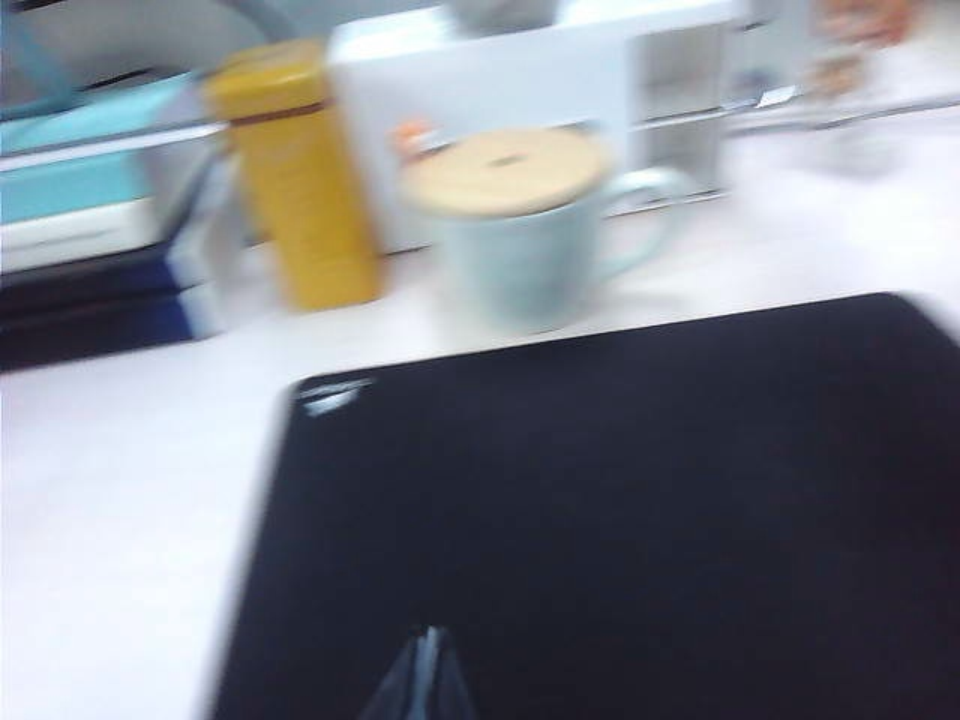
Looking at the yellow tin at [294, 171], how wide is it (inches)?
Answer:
2.3 inches
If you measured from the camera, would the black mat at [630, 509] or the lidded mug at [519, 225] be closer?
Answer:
The black mat
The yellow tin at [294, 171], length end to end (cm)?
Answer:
14.2 centimetres
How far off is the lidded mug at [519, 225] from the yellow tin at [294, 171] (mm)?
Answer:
125 millimetres
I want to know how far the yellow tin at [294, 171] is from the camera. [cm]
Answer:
34.4 centimetres
